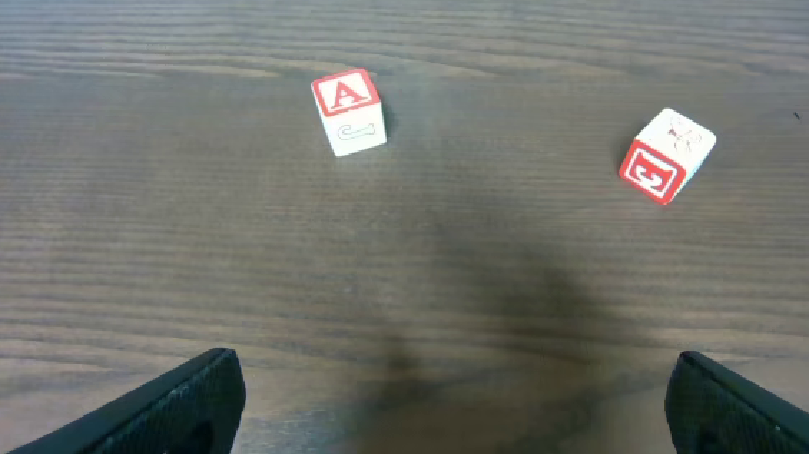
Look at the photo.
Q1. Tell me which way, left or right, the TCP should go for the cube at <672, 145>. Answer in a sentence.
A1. For alignment with the cube at <672, 145>, the direction of travel is right.

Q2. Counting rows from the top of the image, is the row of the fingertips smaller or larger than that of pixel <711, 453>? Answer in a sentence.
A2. The row number is smaller for the fingertips.

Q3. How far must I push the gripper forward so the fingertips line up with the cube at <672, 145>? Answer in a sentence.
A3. Moving straight along its axis, the tool tip reaches the level of the cube at <672, 145> after 142 mm.

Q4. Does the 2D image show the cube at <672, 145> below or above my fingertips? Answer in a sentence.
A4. The cube at <672, 145> appears above the fingertips in the 2D image.

